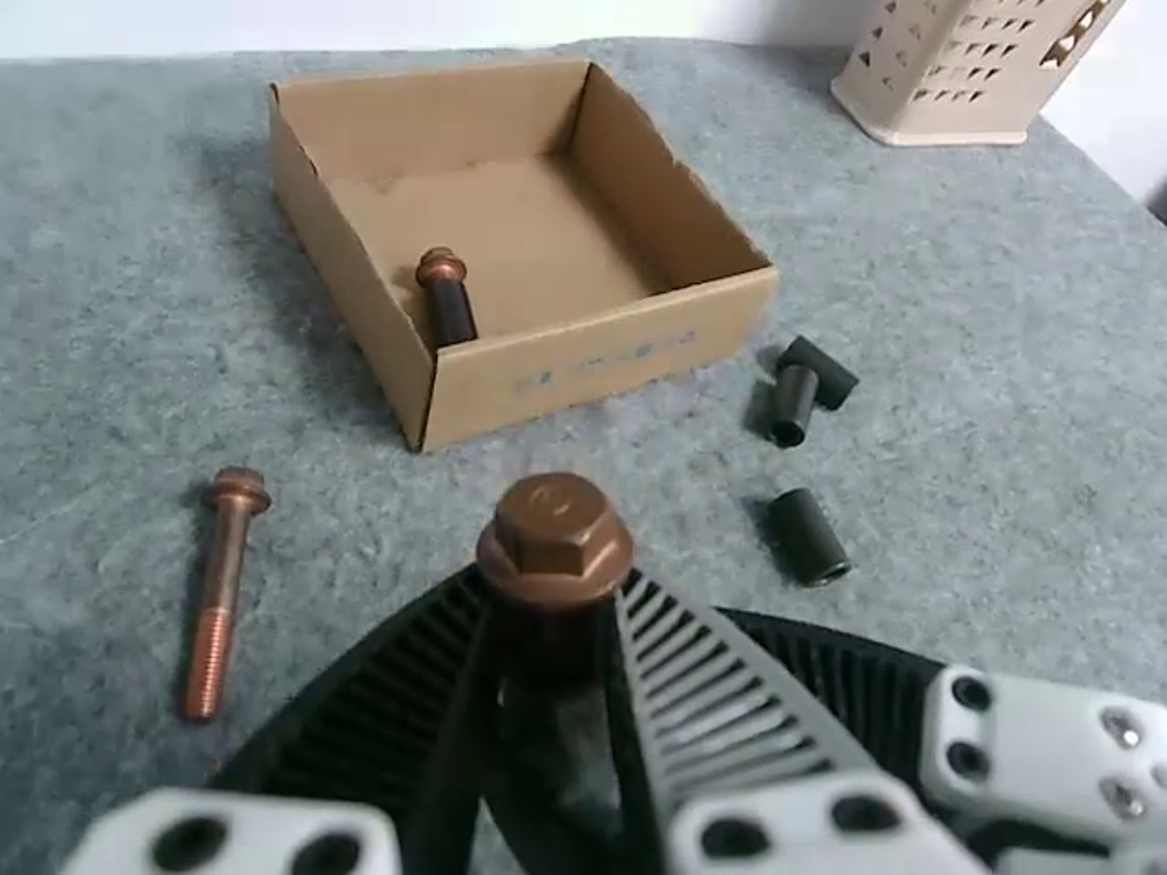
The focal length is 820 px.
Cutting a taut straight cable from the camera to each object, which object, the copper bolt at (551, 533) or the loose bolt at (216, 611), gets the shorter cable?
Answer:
the copper bolt
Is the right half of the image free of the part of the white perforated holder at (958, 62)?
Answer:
no
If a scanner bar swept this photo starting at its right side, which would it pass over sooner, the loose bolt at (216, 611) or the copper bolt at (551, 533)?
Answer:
the copper bolt
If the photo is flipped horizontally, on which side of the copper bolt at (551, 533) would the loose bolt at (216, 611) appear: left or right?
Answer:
right
